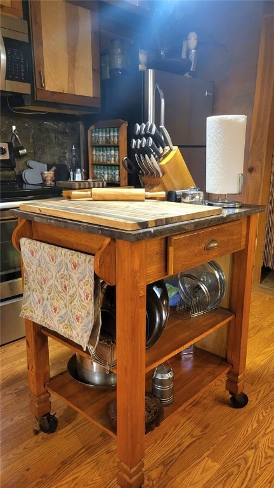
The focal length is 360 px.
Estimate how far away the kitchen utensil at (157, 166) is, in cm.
153.3
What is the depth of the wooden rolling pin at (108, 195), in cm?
133.7
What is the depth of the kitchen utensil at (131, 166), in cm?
175.3
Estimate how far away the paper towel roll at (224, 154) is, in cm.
139.6
